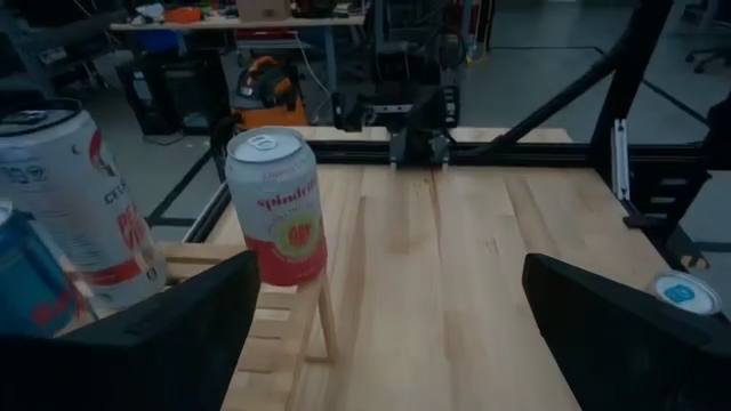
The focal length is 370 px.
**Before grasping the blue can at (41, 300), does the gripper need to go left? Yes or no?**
Yes.

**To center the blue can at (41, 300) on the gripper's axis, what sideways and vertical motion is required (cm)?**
18.5 to the left / 5.8 down

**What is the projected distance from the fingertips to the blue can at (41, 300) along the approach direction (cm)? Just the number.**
7.0

